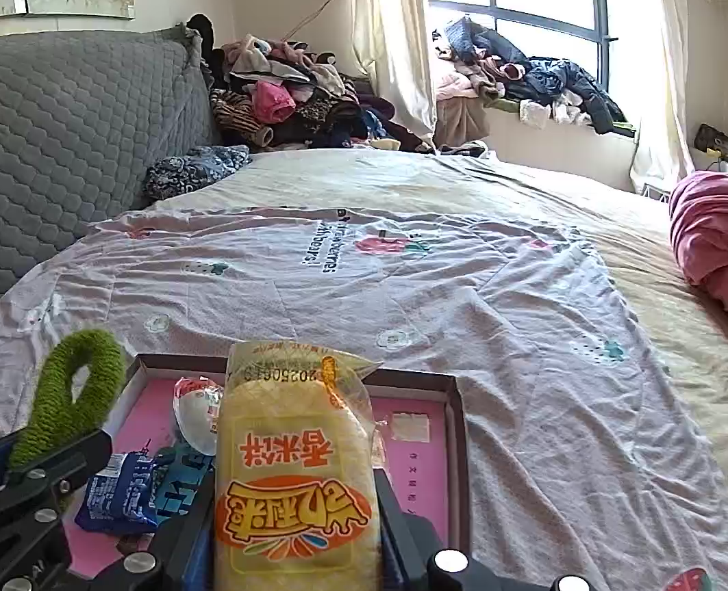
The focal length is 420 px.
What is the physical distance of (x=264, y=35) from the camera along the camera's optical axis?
2.17 m

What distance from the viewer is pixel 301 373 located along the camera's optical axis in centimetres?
11.4

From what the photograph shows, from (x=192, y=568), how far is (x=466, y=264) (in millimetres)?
572

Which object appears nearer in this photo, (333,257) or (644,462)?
(644,462)

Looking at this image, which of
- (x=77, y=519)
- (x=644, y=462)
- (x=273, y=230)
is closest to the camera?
(x=77, y=519)

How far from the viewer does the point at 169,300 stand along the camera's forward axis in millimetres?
501

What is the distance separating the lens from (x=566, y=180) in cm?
127.4

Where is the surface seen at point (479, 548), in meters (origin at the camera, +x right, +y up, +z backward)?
(0.087, -0.169, -0.245)

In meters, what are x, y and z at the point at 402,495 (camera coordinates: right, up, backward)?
(0.032, -0.144, -0.282)

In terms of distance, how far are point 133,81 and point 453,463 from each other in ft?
4.38

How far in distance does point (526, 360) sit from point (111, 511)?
40.3 cm

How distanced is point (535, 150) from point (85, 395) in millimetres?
2812

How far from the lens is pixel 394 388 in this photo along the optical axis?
14.42 inches

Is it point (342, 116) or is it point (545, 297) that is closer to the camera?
point (545, 297)

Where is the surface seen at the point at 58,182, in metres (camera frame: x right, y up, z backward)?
(-0.679, 0.301, -0.763)

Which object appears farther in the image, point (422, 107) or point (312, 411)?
point (422, 107)

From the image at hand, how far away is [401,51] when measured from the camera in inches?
82.91

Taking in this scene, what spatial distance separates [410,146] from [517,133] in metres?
0.94

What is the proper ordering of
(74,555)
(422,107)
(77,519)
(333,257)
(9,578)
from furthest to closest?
(422,107) → (333,257) → (77,519) → (74,555) → (9,578)

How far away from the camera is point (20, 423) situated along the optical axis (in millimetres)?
314

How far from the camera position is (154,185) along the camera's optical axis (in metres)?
1.07

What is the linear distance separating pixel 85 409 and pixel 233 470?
0.10m

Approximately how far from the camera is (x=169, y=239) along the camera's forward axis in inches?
27.37
